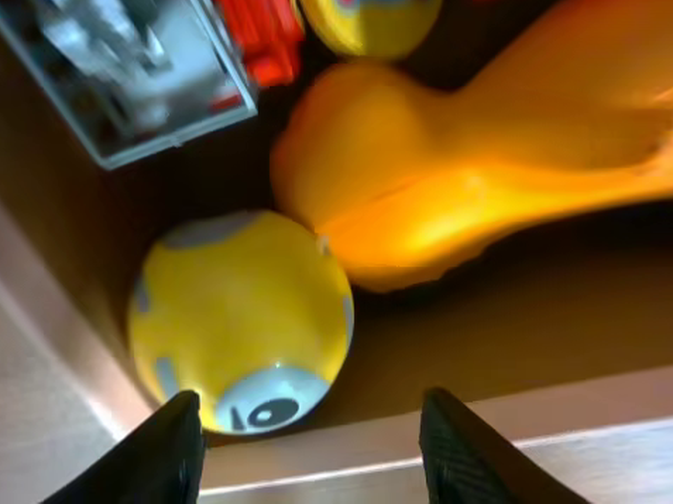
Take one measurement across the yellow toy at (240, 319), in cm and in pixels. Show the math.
Physical size ≈ 5.7 cm
Edges: (143, 271), (339, 369)
Size in the image = √((339 - 143)² + (369 - 271)²) = 219 px
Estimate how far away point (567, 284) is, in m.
0.146
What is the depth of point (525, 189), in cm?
10.9
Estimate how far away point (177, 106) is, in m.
0.102
